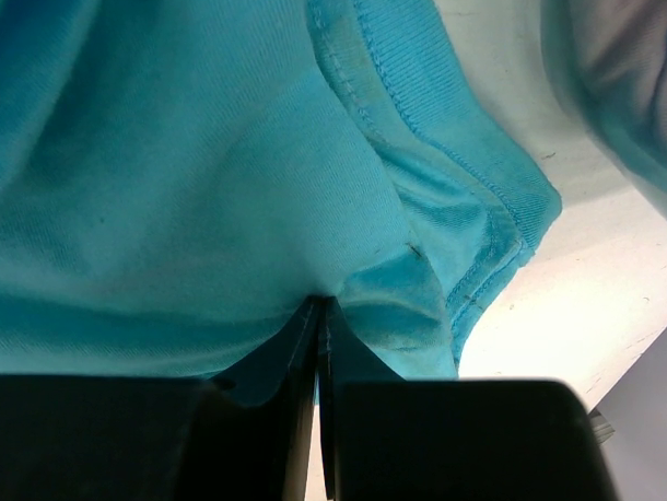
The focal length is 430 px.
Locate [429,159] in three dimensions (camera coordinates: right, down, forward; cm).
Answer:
(2.7, -2.6, 12.2)

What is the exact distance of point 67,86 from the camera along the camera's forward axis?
81 millimetres

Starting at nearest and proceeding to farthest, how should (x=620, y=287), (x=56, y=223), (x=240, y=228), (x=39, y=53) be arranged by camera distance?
(x=39, y=53)
(x=56, y=223)
(x=240, y=228)
(x=620, y=287)

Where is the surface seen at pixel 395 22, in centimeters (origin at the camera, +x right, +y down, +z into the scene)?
(1.4, -5.0, 9.5)

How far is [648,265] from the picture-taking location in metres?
0.220

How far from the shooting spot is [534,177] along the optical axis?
0.445 feet

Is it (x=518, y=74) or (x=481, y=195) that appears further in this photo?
(x=481, y=195)

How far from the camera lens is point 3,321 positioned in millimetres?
107

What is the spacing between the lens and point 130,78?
85mm

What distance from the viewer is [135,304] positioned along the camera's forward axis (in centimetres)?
12.2

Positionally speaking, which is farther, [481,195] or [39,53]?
[481,195]

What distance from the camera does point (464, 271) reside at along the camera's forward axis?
159 mm

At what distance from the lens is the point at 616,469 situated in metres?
0.450

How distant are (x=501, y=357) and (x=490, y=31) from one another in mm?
180

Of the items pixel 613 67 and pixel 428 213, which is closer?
pixel 613 67

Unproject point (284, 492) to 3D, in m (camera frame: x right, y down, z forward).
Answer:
(-0.008, 0.039, 0.069)

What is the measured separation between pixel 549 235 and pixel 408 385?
0.523 ft

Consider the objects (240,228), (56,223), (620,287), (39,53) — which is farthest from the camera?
(620,287)

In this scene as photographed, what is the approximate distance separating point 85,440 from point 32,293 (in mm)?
95

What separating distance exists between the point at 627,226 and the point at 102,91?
205 mm

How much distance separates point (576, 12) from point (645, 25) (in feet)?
0.047

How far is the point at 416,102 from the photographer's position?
0.109 meters
